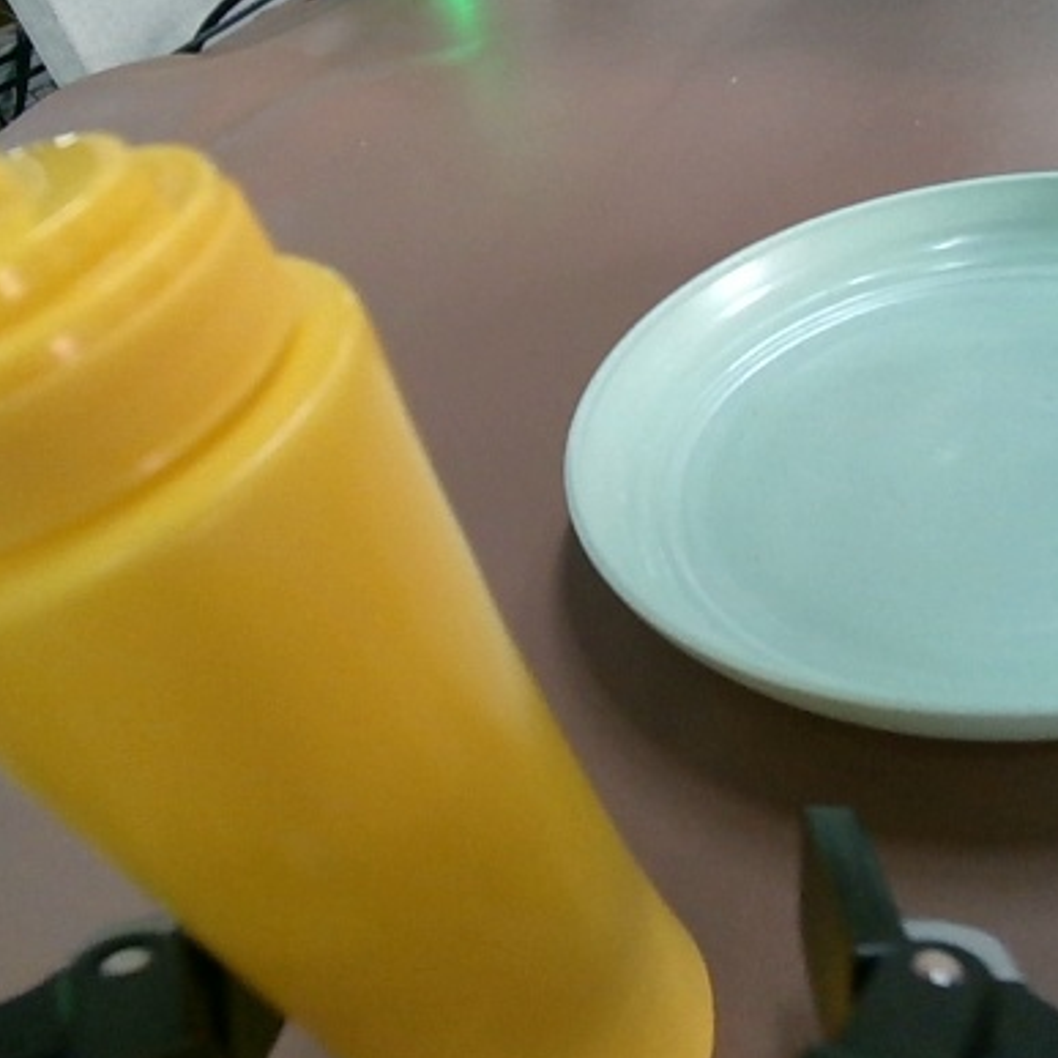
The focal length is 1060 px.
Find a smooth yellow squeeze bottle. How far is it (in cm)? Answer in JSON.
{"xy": [97, 444], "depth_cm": 6.8}
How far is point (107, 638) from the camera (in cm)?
7.2
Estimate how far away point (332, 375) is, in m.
0.08
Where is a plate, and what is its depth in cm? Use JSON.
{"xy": [1037, 452], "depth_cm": 24.4}
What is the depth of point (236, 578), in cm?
7.4
